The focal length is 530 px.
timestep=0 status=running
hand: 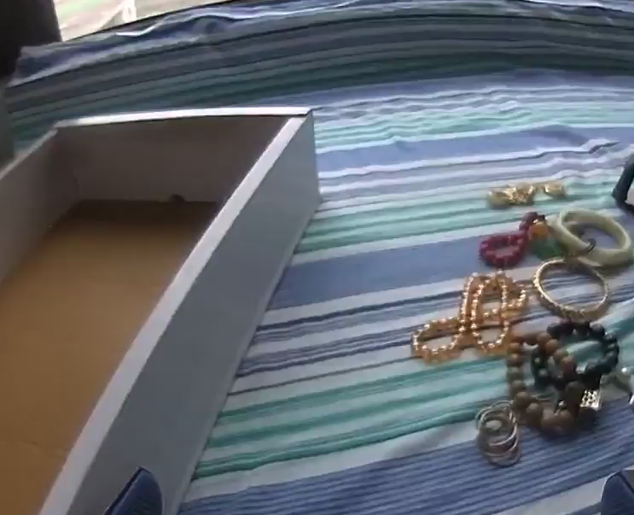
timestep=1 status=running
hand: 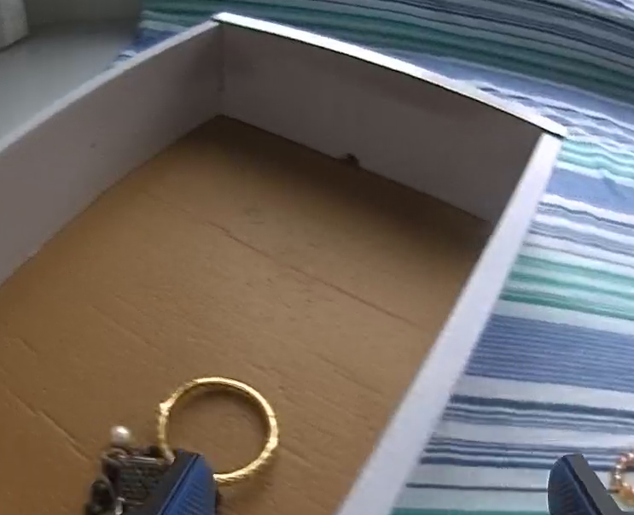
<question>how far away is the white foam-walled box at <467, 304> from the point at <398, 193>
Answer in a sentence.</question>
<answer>Taking depth into account, the point at <398, 193> and the white foam-walled box at <467, 304> are 21.2 centimetres apart.</answer>
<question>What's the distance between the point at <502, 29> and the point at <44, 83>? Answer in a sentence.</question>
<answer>The point at <44, 83> lies at a distance from the point at <502, 29> of about 57.1 centimetres.</answer>
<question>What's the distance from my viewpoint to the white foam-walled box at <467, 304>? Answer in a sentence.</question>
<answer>The camera is separated from the white foam-walled box at <467, 304> by 22.2 centimetres.</answer>
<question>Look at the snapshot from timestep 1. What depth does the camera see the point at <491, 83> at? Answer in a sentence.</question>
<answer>The estimated depth of the point at <491, 83> from the camera is 59.1 centimetres.</answer>
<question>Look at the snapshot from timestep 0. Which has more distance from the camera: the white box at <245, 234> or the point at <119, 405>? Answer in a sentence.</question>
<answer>From the camera's viewpoint, the farther of the point at <119, 405> and the white box at <245, 234> is the white box at <245, 234>.</answer>
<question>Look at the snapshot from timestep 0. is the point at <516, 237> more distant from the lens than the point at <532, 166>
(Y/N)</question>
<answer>N</answer>
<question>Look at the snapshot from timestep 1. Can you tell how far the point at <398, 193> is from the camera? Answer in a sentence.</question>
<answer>Measured from the camera, the point at <398, 193> is 42.1 centimetres away.</answer>
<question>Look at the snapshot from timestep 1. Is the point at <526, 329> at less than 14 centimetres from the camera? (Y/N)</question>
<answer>N</answer>
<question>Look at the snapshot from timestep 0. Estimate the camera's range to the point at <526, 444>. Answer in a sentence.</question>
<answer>The point at <526, 444> lies at roughly 29.4 centimetres from the camera.</answer>
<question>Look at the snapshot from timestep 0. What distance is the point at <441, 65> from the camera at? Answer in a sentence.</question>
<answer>The distance from the camera to the point at <441, 65> comes out to 79.6 centimetres.</answer>
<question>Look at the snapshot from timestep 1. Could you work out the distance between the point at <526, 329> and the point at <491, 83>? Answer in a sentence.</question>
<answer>The segment joining the point at <526, 329> and the point at <491, 83> has a length of 36.9 centimetres.</answer>
